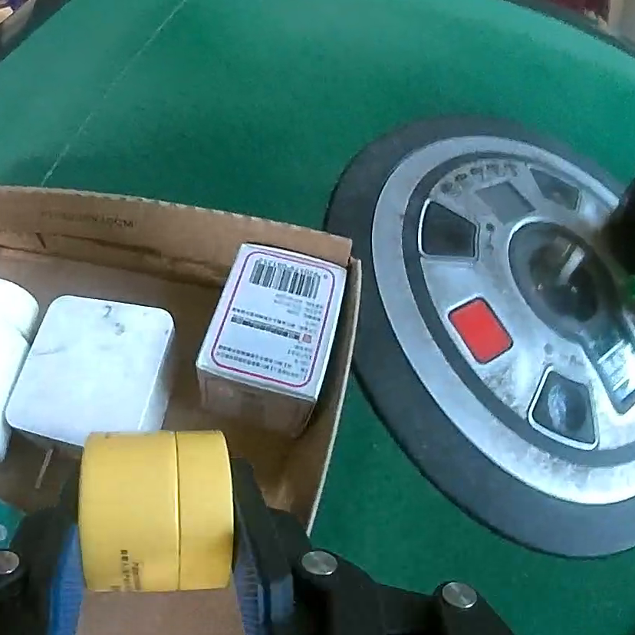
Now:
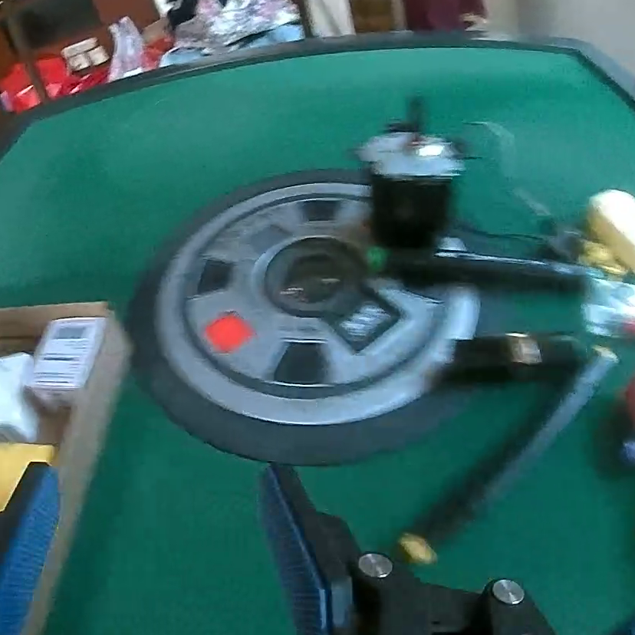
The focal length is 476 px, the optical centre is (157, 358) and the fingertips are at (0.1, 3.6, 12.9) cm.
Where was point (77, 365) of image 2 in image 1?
[307, 349]
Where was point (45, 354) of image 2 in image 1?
[235, 312]
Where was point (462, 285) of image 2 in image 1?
out of view
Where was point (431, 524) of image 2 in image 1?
out of view
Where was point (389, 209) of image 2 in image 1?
out of view
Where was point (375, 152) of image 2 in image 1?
out of view
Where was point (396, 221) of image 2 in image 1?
out of view
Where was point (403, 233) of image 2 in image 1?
out of view
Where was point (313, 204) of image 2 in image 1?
[544, 176]
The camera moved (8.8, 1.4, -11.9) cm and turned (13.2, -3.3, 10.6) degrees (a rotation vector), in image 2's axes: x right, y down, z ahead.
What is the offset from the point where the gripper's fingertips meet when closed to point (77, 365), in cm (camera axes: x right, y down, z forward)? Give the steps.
Same point in image 1: (307, 349)
Lens distortion: small
Without the rotation = (307, 349) rotated by (-13.2, 3.3, -10.6) degrees = (346, 429)
Disparity in x = 346 − 77 = 269 px
Pixels from centre = 346 − 157 = 189 px
Depth = (focal length × move right − pixels from centre × move ahead) ÷ disparity = (476 × 8.8 − 189 × (-11.9)) ÷ 269 = (4188.8 − (-2249.1)) ÷ 269 = 6437.9 ÷ 269 = 23.9 cm
Right of the camera = (x − centre x) × depth ÷ focal length = (77 − 157) × 23.9 ÷ 476 = -4.0 cm
Down from the camera = (y − centre y) × depth ÷ focal length = (365 − 358) × 23.9 ÷ 476 = 0.4 cm
Offset = (right, down, depth) − fingertips = (-4.0, 0.4, 23.9) − (0.1, 3.6, 12.9) = (-4.1, -3.2, 11.0) cm
Between the fingers? no
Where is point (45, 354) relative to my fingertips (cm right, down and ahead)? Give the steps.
Same point in image 1: (235, 312)
Lens distortion: small
Without the rotation = (235, 312) rotated by (-13.2, 3.3, -10.6) degrees = (264, 405)
Disparity in x = 264 − 45 = 219 px
Pixels from centre = 264 − 157 = 107 px
Depth = (focal length × move right − pixels from centre × move ahead) ÷ disparity = (476 × 8.8 − 107 × (-11.9)) ÷ 219 = (4188.8 − (-1273.3)) ÷ 219 = 5462.1 ÷ 219 = 24.9 cm
Right of the camera = (x − centre x) × depth ÷ focal length = (45 − 157) × 24.9 ÷ 476 = -5.9 cm
Down from the camera = (y − centre y) × depth ÷ focal length = (354 − 358) × 24.9 ÷ 476 = -0.2 cm
Offset = (right, down, depth) − fingertips = (-5.9, -0.2, 24.9) − (0.1, 3.6, 12.9) = (-6.0, -3.8, 12.0) cm
Between the fingers? no
